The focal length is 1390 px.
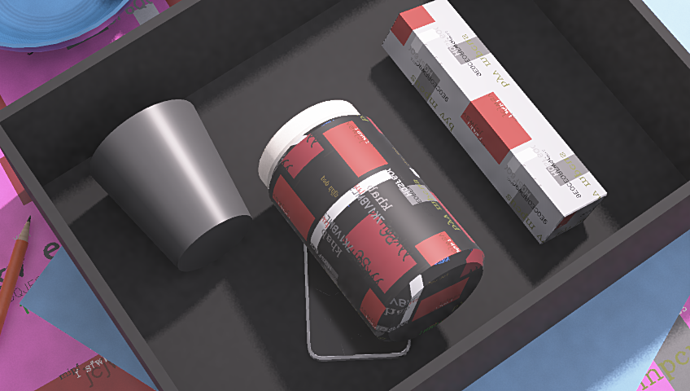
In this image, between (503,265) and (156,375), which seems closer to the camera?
(156,375)

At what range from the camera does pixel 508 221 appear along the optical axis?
0.988 m

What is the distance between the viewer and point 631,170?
3.286 ft

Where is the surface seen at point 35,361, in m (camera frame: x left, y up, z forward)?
(0.213, -0.114, 0.956)

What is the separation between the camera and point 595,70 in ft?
3.370

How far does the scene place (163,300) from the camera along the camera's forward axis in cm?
96.8

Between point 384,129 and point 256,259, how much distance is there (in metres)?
0.135

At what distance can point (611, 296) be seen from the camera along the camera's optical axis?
0.970 m

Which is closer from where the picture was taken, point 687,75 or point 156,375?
point 156,375

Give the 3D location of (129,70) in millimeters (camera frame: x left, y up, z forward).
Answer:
(146, 84, 939)

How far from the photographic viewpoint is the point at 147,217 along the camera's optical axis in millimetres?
924

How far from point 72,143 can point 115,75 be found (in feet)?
0.234

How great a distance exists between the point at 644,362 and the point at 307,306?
0.234 metres

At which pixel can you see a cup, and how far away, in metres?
(172, 184), 0.916 metres

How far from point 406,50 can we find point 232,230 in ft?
0.610

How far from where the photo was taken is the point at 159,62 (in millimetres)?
955

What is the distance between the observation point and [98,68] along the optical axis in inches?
35.85

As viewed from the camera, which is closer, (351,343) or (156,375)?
(156,375)
